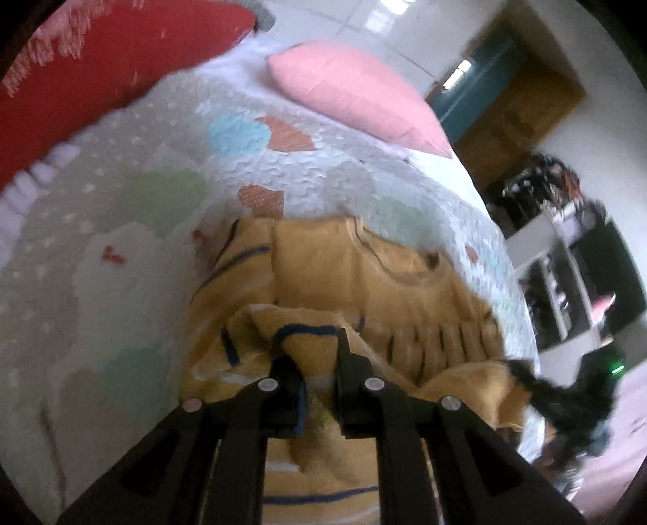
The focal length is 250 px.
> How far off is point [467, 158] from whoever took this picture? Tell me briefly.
Around 89.4 in.
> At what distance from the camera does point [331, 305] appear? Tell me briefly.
Roughly 8.0 in.
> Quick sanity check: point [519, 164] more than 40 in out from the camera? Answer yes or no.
Yes.
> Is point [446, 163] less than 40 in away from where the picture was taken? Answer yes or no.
Yes.
